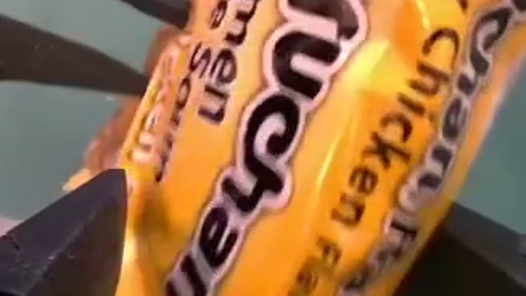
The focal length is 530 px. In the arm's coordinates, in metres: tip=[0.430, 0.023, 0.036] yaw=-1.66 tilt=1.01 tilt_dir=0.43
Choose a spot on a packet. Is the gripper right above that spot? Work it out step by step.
Packet: pixel (341, 63)
Where the gripper would land: (259, 202)
Gap right in the image ≈ 0.034 m
Gap up in the image ≈ 0.006 m
Image right, in the arm's axes = (cos(yaw), sin(yaw)) = (cos(-1.66), sin(-1.66)) = (-0.089, -0.996)
Image up, in the arm's axes = (-sin(yaw), cos(yaw)) = (0.996, -0.089)
Move = gap right × image right + gap up × image up = 0.034 × (-0.089, -0.996) + 0.006 × (0.996, -0.089) = (0.003, -0.034) m
Goal = tip + move = (0.430, 0.023) + (0.003, -0.034) = (0.433, -0.011) m
Length of the move = √(0.003² + (-0.034)²) = 0.034 m
Lined up (within 0.02 m)? 0.034 ≥ 0.02, so no
